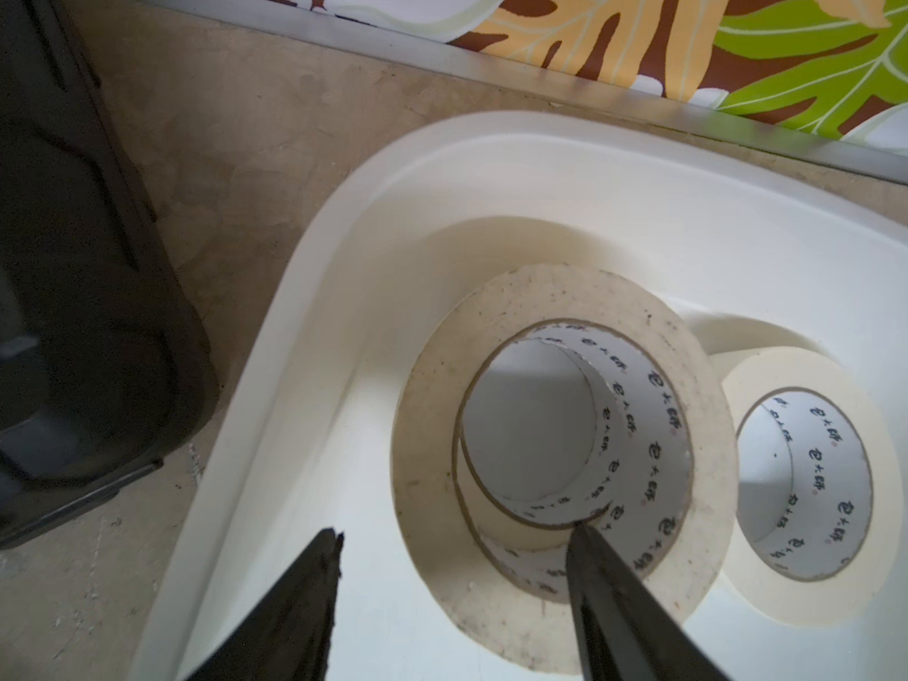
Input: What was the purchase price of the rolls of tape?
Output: The photo does not show what the rolls of tape cost, so their price cannot be determined.
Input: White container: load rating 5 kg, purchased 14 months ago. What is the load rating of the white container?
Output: 5 kg
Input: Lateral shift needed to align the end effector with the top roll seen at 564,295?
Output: 3 centimetres right
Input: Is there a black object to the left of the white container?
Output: Yes, there is.
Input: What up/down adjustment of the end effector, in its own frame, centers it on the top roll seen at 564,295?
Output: 4 centimetres up
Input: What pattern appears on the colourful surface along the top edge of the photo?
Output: It bears a pattern of large leaves in orange, green and white on a brown background.
